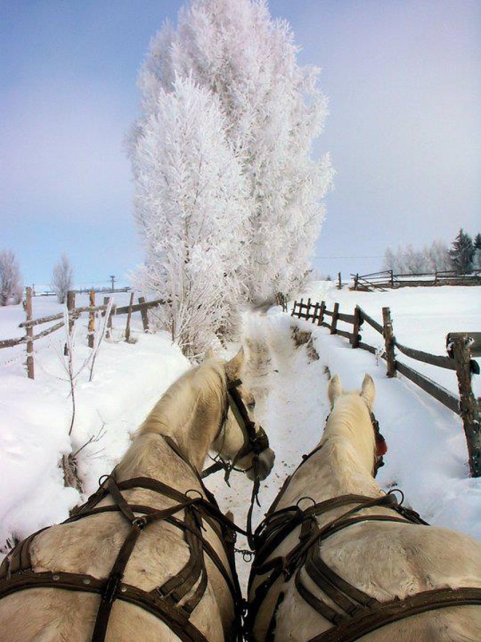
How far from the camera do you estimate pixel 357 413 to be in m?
2.00

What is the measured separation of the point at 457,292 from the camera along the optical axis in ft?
68.9

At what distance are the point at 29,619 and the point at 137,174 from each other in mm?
13955

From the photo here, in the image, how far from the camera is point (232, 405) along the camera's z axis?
2.28m

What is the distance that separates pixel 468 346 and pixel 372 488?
2.04 meters

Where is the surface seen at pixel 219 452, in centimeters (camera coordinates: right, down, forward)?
(-15, 91, 237)

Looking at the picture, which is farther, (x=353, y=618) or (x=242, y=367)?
(x=242, y=367)

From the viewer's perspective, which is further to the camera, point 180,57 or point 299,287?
point 299,287

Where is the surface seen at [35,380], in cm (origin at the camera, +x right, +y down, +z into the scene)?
(-269, 78, 452)

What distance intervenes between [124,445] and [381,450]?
3227mm

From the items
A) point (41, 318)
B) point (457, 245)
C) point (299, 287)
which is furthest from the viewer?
point (457, 245)

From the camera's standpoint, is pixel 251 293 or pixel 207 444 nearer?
pixel 207 444

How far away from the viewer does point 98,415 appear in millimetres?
4230

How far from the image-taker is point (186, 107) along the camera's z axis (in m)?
8.52

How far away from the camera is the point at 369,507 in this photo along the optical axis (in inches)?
53.6

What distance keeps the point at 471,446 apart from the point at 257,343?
33.7 feet

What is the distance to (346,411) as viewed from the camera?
1.99m

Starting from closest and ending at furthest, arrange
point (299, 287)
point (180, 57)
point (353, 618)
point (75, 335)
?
point (353, 618) < point (75, 335) < point (180, 57) < point (299, 287)

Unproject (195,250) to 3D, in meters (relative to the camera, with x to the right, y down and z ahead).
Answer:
(-1.10, -1.72, 8.35)

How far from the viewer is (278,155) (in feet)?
39.9

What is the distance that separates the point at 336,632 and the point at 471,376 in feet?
8.87

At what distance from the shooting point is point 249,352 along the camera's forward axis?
1113cm

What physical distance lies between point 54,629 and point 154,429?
100 centimetres
